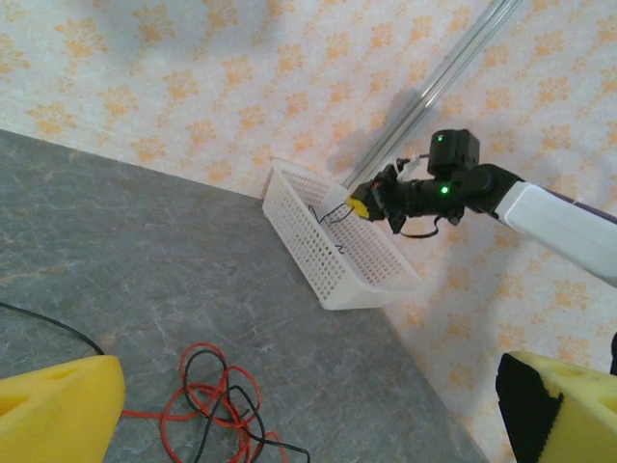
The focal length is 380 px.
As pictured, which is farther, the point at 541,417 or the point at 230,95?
the point at 230,95

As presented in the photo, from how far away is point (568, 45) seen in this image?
68.8cm

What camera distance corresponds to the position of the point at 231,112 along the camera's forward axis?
668 millimetres

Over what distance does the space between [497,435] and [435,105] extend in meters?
0.677

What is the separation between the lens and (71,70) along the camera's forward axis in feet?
1.656

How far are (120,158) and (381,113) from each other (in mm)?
545

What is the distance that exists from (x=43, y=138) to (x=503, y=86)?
32.36 inches

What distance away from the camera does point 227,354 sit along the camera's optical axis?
1.517ft

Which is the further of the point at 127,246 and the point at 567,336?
the point at 567,336

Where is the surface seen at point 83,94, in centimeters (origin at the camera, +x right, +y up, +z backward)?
(-31.1, 19.5, -53.1)

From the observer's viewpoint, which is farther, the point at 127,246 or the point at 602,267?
the point at 127,246

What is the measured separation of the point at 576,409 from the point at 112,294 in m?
0.446

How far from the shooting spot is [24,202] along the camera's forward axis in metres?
0.444

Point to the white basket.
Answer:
(337, 241)

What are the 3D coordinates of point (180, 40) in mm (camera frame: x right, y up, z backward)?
(-178, 278, -544)

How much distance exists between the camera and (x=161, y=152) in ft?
2.150

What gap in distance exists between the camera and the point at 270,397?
1.491 ft

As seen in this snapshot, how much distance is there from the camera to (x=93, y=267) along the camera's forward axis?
434mm
